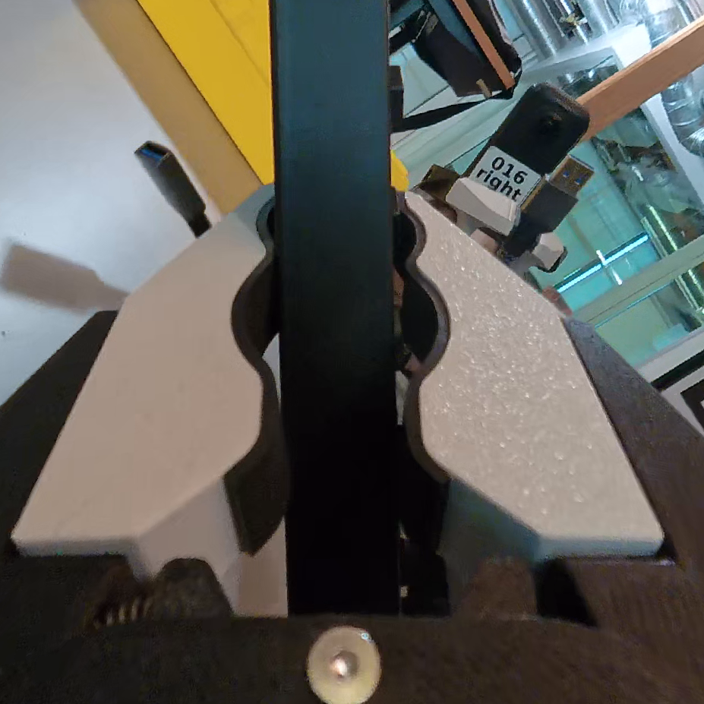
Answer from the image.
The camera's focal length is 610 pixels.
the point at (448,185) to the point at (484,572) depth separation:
23.9 cm.
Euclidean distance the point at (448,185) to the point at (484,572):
26.5 cm.
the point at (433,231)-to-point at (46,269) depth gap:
7.8 cm.
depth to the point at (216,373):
8.5 cm.
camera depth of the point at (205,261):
10.4 cm.
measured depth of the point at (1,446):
7.6 cm.
